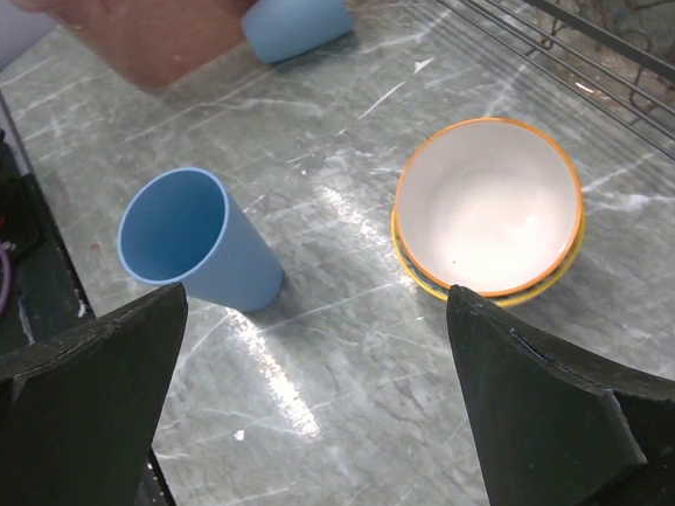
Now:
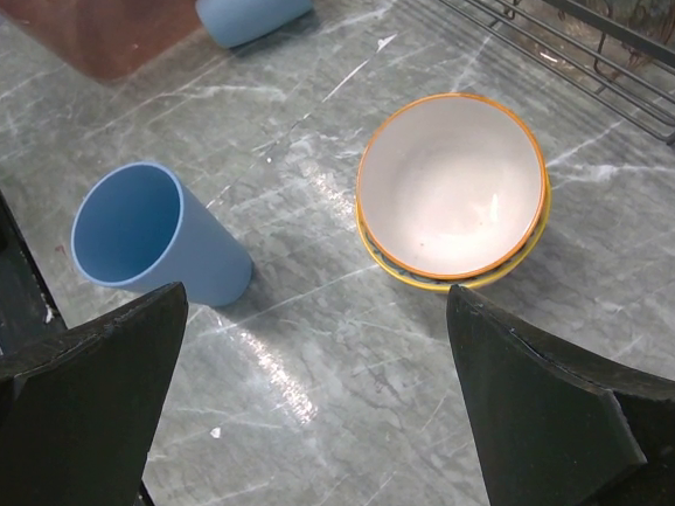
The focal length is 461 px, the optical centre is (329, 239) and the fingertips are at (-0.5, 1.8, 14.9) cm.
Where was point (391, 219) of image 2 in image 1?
[426, 235]
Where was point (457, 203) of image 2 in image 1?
[491, 224]
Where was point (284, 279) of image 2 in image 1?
[313, 289]
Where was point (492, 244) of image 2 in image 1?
[524, 266]
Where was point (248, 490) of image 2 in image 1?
[268, 493]
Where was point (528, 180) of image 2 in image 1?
[563, 205]
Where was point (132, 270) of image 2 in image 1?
[177, 270]
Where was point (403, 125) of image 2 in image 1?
[442, 146]
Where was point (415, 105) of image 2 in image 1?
[455, 127]
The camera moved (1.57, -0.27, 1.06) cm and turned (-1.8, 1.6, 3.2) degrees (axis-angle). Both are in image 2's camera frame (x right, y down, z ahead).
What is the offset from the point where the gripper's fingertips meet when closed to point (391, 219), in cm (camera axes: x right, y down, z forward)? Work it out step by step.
In image 1: (426, 235)
Lens distortion: small
Corrected for the turn = (426, 235) rotated by (1.8, -1.6, -3.2) degrees = (412, 216)
Shift in x = 412 - 391 = 21 px
Pixels from centre = 412 - 329 = 83 px
Depth = (focal length * move right - pixels from centre * move ahead) / shift = (461 * 1.57 - 83 * 1.06) / 21 = (723.77 - 87.98) / 21 = 635.79 / 21 = 30.3 cm
Right of the camera = (x - centre x) * depth / focal length = (391 - 329) * 30.3 / 461 = 4.1 cm
Down from the camera = (y - centre y) * depth / focal length = (219 - 239) * 30.3 / 461 = -1.3 cm
From the fingertips = (right, down, depth) - fingertips = (4.1, -1.3, 30.3) - (-0.5, 1.8, 14.9) = (4.6, -3.1, 15.4) cm
If I closed now, would that point be between the fingertips? no
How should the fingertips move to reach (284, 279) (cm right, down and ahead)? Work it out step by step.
In image 1: (313, 289)
Lens distortion: small
Corrected for the turn = (313, 289) rotated by (1.8, -1.6, -3.2) degrees = (303, 276)
Shift in x = 303 - 284 = 19 px
Pixels from centre = 303 - 329 = -26 px
Depth = (focal length * move right - pixels from centre * move ahead) / shift = (461 * 1.57 - (-26) * 1.06) / 19 = (723.77 - (-27.56)) / 19 = 751.33 / 19 = 39.5 cm
Right of the camera = (x - centre x) * depth / focal length = (284 - 329) * 39.5 / 461 = -3.9 cm
Down from the camera = (y - centre y) * depth / focal length = (279 - 239) * 39.5 / 461 = 3.4 cm
From the fingertips = (right, down, depth) - fingertips = (-3.9, 3.4, 39.5) - (-0.5, 1.8, 14.9) = (-3.4, 1.6, 24.6) cm
If I closed now, would that point be between the fingertips? no
